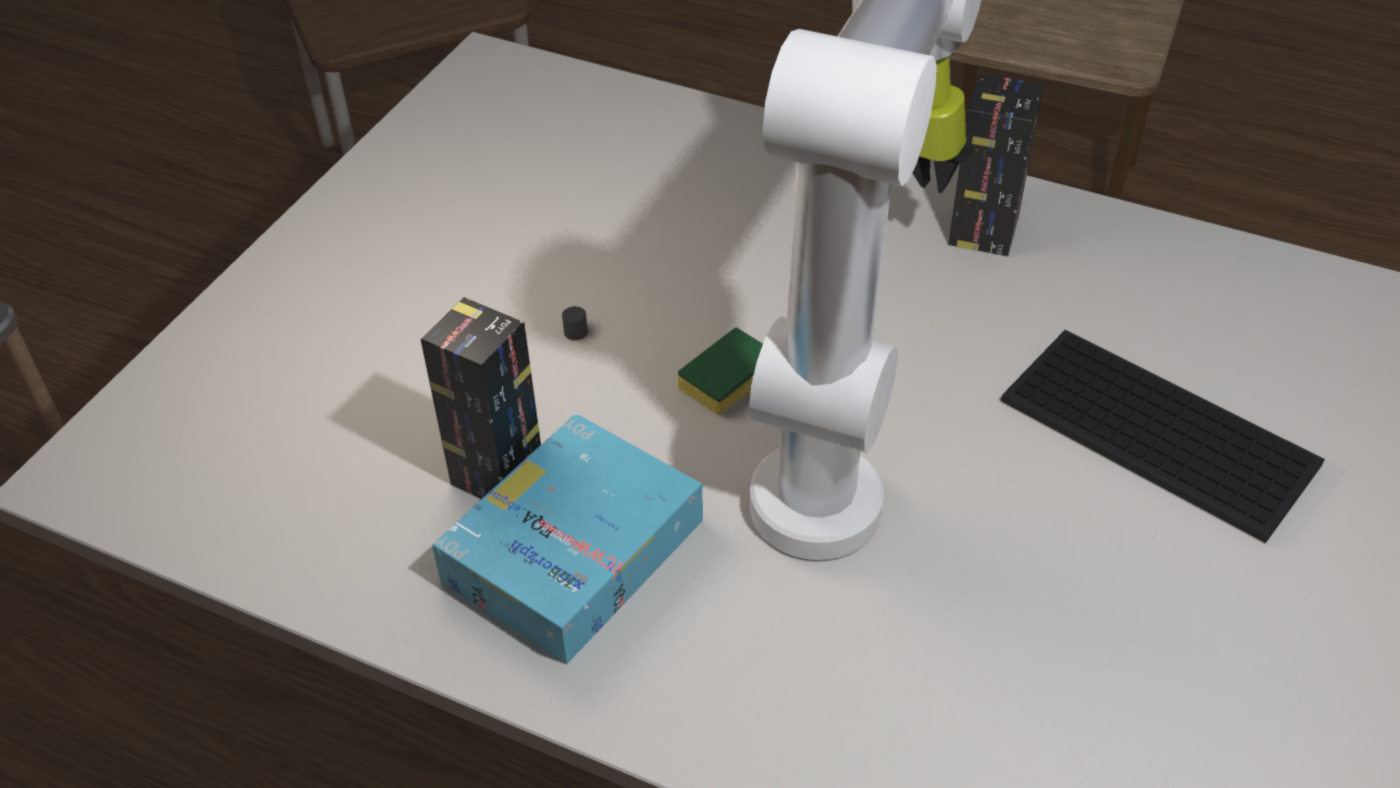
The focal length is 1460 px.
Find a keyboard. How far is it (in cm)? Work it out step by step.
Location: (1165, 434)
Opposite edges: (1034, 362), (1295, 501)
Apparent size = sqrt((1295 - 1034)**2 + (501 - 362)**2) = 296 px
True size ~ 29.8 cm
Distance from the camera = focal length * true size / apparent size = 1460 * 29.8 / 296 = 147.0 cm
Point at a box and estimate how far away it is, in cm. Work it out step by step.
Location: (994, 163)
Opposite edges: (977, 250), (1008, 78)
Apparent size = sqrt((1008 - 977)**2 + (250 - 78)**2) = 175 px
True size ~ 20.6 cm
Distance from the camera = focal length * true size / apparent size = 1460 * 20.6 / 175 = 171.9 cm
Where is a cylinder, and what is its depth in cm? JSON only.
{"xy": [574, 323], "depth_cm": 161.7}
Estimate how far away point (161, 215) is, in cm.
318.4
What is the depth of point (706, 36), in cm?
364.5
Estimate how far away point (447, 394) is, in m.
1.380
